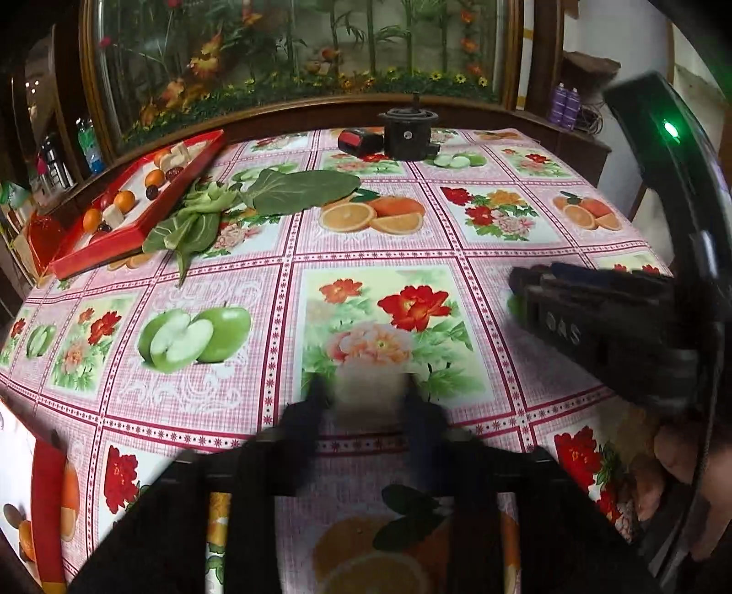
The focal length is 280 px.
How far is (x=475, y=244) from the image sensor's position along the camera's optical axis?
0.656ft

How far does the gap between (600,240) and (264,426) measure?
12.39 inches

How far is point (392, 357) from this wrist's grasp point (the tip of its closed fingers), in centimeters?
2.1

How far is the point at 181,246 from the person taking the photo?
0.190 metres

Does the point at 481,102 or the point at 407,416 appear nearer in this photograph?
the point at 407,416

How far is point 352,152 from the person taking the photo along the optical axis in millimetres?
324

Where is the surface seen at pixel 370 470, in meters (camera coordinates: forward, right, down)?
(0.105, 0.003, 0.068)

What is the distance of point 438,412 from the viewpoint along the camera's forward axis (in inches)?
3.65

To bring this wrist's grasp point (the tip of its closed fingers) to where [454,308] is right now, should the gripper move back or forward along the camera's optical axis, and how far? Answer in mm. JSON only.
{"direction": "forward", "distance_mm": 30}

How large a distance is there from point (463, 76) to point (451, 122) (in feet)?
0.818

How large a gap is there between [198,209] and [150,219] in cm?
5.3

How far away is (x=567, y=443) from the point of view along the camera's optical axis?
4.03 inches

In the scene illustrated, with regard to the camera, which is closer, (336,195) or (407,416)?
(407,416)

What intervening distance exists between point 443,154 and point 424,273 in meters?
0.243

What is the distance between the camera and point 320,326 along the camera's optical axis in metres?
0.153

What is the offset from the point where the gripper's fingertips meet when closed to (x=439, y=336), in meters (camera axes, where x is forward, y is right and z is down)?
(0.018, 0.042, -0.020)

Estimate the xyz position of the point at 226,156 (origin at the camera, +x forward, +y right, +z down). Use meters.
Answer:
(0.352, -0.209, -0.235)

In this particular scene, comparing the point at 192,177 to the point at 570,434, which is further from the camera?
the point at 192,177

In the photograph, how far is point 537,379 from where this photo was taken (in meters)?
0.127

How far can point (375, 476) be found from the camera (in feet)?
0.339

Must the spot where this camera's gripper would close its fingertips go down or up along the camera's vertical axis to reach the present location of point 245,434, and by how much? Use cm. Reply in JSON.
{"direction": "down", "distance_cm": 2.4}

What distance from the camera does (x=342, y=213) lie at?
0.744ft

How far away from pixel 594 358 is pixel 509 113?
1.272 meters

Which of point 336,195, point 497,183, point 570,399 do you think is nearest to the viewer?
point 570,399

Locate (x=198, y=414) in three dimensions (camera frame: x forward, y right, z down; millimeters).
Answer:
(119, -83, 54)

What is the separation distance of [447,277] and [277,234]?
5.20 inches

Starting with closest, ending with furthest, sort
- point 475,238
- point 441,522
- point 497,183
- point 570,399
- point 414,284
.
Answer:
1. point 441,522
2. point 570,399
3. point 414,284
4. point 475,238
5. point 497,183
